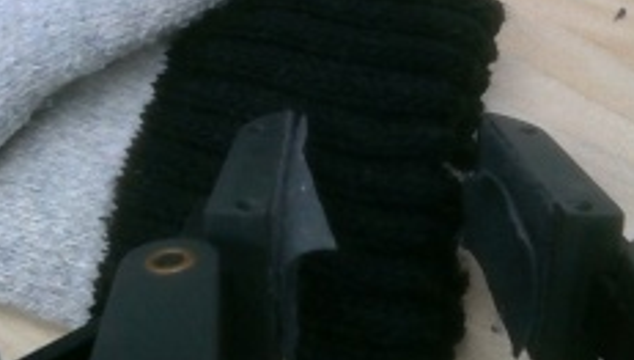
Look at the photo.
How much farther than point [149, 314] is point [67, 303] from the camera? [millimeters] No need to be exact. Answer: Point [67, 303] is 40 millimetres farther back.
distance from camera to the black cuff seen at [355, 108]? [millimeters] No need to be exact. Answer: Its depth is about 95 millimetres.
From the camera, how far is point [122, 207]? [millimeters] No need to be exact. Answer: Somewhere near 100 millimetres.
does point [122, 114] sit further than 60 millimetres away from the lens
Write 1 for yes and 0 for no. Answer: 1
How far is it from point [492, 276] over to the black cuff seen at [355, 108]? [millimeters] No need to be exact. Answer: Approximately 33 millimetres.
